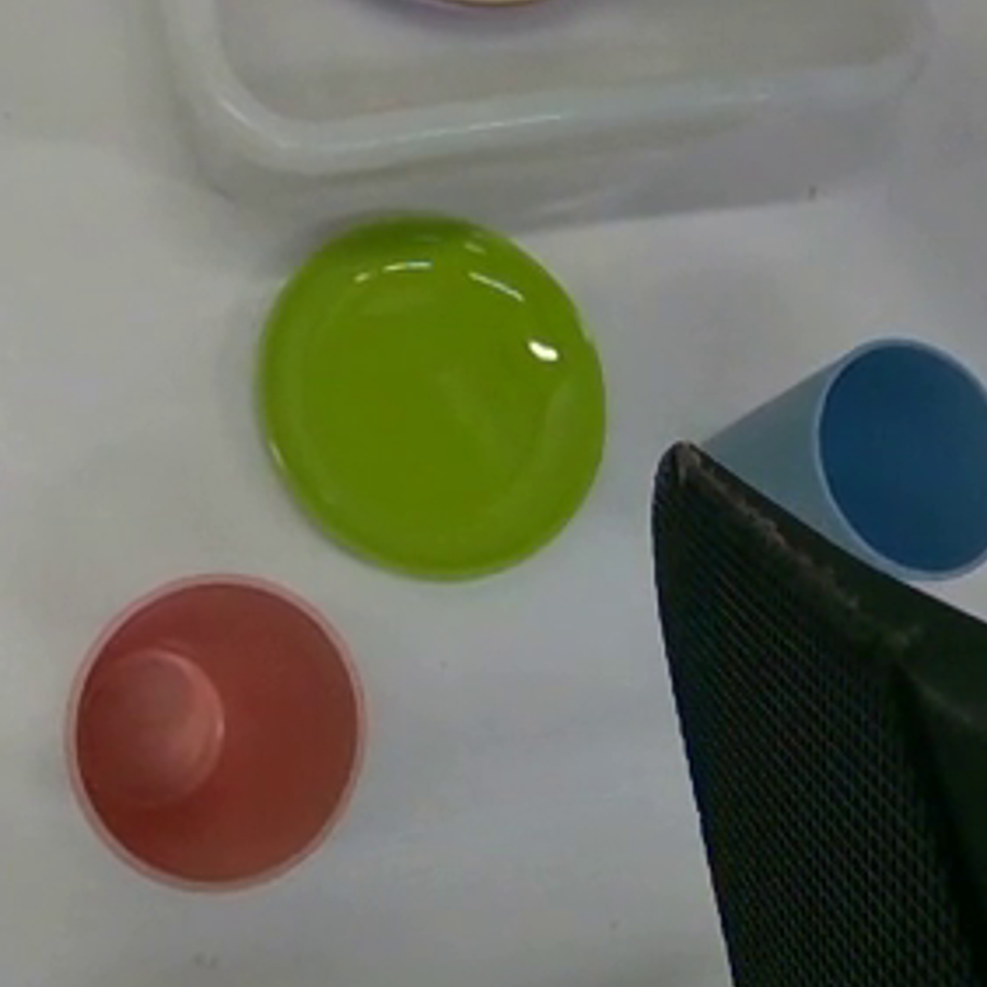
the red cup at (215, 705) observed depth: 480 mm
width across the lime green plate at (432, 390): 149 mm
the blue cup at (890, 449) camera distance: 535 mm
